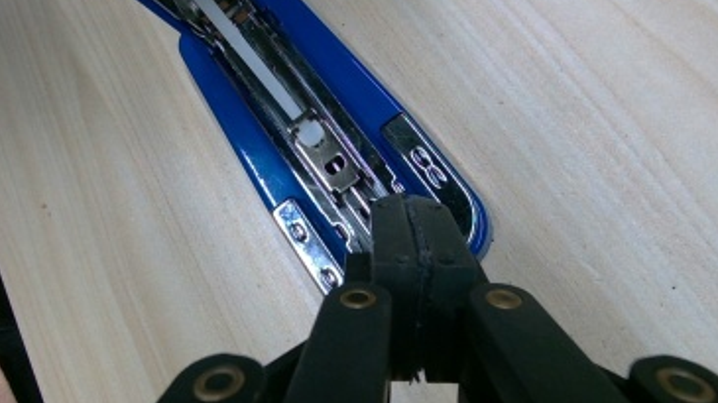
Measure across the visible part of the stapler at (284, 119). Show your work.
Real size ≈ 5.3 cm
Opposite edges: (236, 152), (363, 66)
Apparent size = √((363 − 236)² + (152 − 66)²) = 153 px
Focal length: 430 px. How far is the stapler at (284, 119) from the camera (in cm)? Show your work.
Distance = focal length × real size / apparent size = 430 × 5.3 / 153 = 14.9 cm
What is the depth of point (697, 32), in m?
0.133
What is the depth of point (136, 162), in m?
0.169
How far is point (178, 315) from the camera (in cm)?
15.3
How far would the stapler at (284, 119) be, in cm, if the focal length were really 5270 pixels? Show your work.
Distance = focal length × real size / apparent size = 5270 × 5.3 / 153 = 182.6 cm
